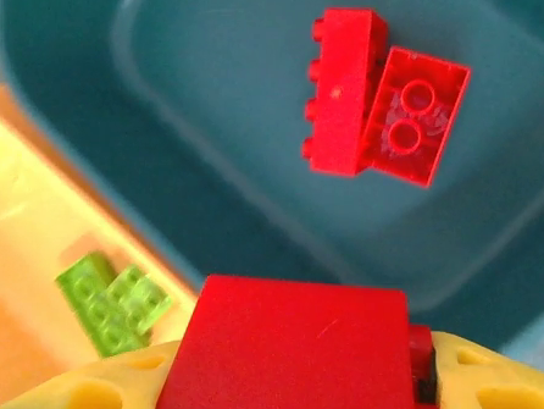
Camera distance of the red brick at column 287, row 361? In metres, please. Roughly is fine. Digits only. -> 0.07
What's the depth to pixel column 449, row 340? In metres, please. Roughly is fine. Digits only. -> 0.08
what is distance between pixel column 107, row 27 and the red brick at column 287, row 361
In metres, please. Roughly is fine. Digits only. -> 0.22
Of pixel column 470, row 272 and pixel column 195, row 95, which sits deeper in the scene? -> pixel column 195, row 95
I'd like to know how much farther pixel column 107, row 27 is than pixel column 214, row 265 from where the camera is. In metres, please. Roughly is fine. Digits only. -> 0.05
